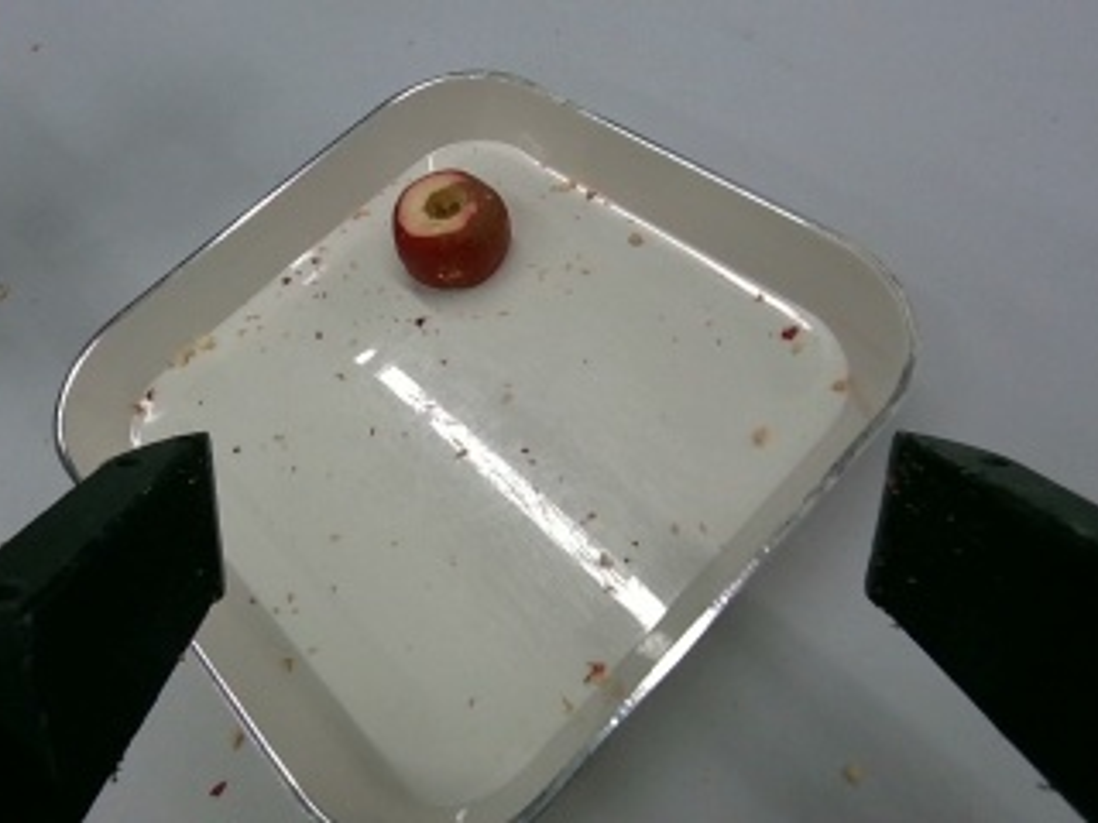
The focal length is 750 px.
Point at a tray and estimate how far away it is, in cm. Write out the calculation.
Pixel: (523, 454)
Opposite edges: (216, 681), (696, 167)
Size in pixels = √((696 - 216)² + (681 - 167)²) = 703 px
True size ≈ 15.0 cm
Depth = focal length · true size / size in pixels = 750 · 15.0 / 703 = 16.0 cm
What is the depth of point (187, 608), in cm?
8.3
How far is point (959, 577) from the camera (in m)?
0.080
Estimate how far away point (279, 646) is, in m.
0.153
